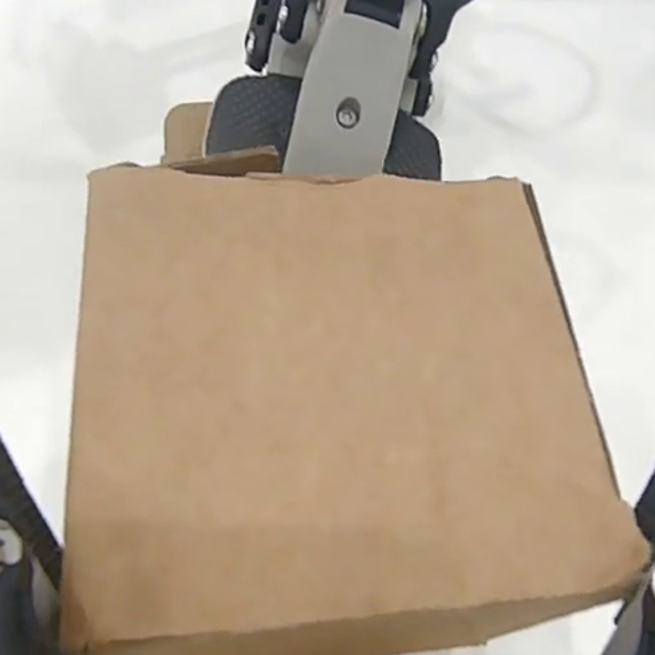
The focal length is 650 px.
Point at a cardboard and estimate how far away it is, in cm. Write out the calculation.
Pixel: (334, 440)
Endpoints: (72, 419), (602, 440)
Size in the image = √((602 - 72)² + (440 - 419)²) = 530 px
Actual size ≈ 7.8 cm
Depth = focal length · actual size / size in the image = 650 · 7.8 / 530 = 9.6 cm
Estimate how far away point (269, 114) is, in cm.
16.4
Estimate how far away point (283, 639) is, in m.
0.09
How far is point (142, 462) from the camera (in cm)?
8.7
